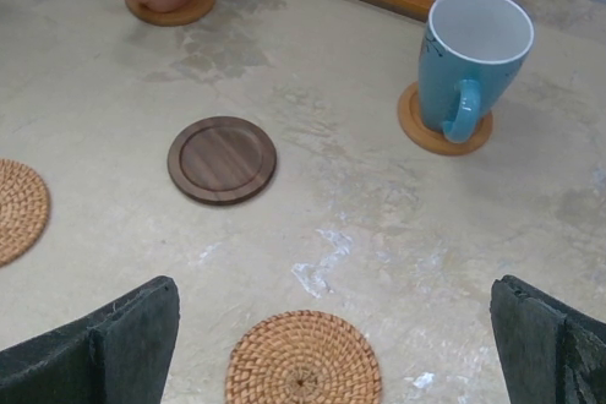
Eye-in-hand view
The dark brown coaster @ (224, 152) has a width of 89 millimetres.
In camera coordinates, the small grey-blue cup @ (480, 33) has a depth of 437 millimetres.
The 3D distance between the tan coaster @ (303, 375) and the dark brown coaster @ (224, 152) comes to 199 millimetres.
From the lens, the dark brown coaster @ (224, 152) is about 449 millimetres away.
